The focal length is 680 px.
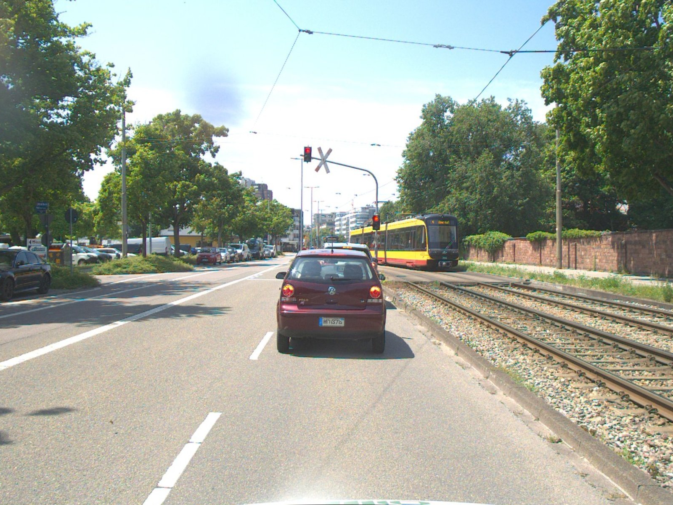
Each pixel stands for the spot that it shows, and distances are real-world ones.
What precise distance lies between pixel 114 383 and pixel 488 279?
2491cm

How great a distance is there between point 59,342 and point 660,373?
8677mm

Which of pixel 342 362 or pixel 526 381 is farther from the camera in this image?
pixel 342 362

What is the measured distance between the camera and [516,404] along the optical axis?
6.75m

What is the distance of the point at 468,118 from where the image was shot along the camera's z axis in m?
74.6

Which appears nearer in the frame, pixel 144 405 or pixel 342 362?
pixel 144 405

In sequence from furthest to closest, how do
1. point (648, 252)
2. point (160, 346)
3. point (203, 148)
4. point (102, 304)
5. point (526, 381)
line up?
point (203, 148), point (648, 252), point (102, 304), point (160, 346), point (526, 381)

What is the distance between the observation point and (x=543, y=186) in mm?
79393

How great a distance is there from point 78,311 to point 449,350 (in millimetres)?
9628

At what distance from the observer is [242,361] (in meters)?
9.07

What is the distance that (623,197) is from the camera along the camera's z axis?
31.8 metres

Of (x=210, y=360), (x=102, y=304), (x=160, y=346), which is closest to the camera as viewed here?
(x=210, y=360)

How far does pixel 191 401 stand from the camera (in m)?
6.74

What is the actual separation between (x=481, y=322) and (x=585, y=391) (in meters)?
6.78

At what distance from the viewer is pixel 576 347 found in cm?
1109

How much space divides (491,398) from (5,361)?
606 cm

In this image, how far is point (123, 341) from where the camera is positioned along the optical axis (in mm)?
10711

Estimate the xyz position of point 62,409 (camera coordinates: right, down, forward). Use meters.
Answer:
(-2.57, 1.40, 6.39)

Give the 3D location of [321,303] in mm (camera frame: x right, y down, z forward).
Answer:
(-209, 689, 9586)

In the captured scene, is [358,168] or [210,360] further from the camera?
[358,168]

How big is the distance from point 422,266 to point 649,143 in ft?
65.4

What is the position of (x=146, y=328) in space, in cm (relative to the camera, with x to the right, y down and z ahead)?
(-346, 131, 1241)

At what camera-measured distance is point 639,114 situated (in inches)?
989
